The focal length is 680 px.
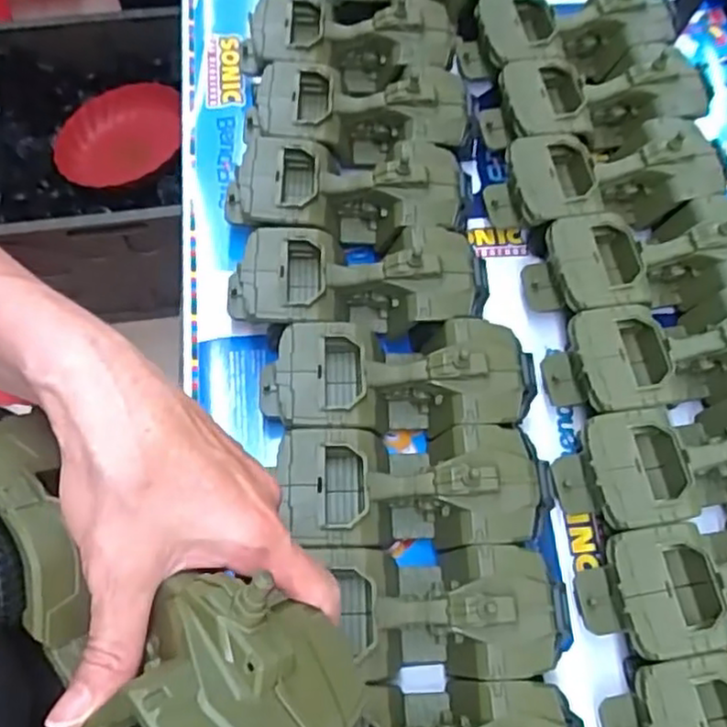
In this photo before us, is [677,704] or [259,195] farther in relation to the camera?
[259,195]

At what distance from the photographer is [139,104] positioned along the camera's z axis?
1.221 m

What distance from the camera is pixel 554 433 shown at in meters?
0.530

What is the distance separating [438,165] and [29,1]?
1444 millimetres

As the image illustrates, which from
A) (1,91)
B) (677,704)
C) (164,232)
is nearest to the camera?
(677,704)

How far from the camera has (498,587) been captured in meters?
0.422

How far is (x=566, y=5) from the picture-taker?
2.275ft

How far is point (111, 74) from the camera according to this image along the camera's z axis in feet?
3.928

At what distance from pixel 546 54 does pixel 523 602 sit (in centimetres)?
45.0

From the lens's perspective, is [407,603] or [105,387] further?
[407,603]

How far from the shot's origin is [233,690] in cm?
21.0

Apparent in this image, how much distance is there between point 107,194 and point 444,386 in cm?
87.8

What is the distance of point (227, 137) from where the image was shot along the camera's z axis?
62.2cm

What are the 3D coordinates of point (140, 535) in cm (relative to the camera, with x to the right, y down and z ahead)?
(-7.4, 5.7, 22.5)

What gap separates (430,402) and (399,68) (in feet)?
0.939

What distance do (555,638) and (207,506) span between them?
0.282 m

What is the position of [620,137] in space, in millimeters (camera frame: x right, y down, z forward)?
(229, -202, 621)

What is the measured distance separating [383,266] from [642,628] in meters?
0.291

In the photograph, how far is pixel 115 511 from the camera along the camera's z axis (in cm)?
22.1

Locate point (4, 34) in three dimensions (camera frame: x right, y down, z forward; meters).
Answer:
(-0.601, -0.550, 1.133)

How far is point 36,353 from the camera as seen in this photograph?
22.9 cm

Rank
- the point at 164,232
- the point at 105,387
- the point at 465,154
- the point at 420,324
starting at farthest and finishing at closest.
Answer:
the point at 164,232 > the point at 465,154 > the point at 420,324 > the point at 105,387

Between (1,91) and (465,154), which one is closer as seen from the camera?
(465,154)
